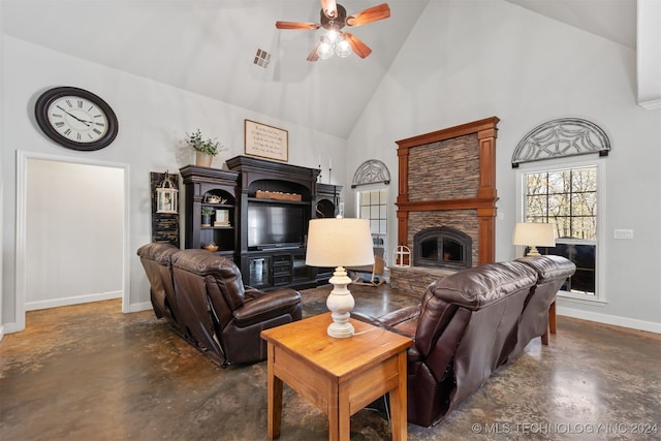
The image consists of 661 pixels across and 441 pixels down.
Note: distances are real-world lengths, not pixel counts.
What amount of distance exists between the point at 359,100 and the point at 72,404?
6.49 meters

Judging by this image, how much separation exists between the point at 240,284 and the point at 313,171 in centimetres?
370

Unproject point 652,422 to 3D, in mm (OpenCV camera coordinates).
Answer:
(2050, 1290, 1791)

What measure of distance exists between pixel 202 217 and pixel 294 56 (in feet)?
10.5

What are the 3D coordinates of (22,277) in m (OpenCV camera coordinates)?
(-3.70, 0.68, 3.38)

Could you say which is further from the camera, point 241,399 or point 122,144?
point 122,144

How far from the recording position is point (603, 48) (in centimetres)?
370

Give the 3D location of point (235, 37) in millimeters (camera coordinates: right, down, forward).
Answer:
(-1434, -2774, 4266)

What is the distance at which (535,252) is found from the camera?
3.40 m

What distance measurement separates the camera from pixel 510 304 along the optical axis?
1839 millimetres

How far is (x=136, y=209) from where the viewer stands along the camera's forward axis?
412 centimetres

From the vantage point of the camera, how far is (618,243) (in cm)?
361

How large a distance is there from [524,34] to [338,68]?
307cm

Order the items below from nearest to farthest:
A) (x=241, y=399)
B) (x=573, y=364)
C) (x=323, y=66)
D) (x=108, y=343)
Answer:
1. (x=241, y=399)
2. (x=573, y=364)
3. (x=108, y=343)
4. (x=323, y=66)

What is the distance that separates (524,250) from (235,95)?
5.45 metres

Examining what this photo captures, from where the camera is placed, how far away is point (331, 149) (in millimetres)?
6848

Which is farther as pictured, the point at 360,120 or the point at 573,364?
the point at 360,120

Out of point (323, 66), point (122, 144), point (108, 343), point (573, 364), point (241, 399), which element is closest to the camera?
point (241, 399)

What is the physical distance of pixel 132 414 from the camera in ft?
6.11

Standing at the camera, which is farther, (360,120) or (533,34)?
(360,120)

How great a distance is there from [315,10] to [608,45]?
13.4 ft

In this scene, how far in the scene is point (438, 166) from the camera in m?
5.29

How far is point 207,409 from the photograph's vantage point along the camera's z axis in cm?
191
